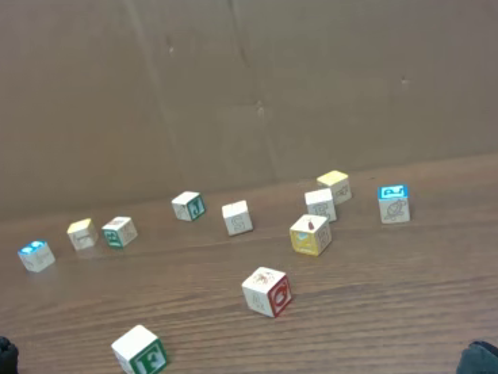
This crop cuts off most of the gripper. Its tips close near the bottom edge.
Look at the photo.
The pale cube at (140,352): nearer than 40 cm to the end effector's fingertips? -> Yes.
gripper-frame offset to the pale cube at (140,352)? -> Left by 8.8 cm; down by 18.2 cm; forward by 19.4 cm.
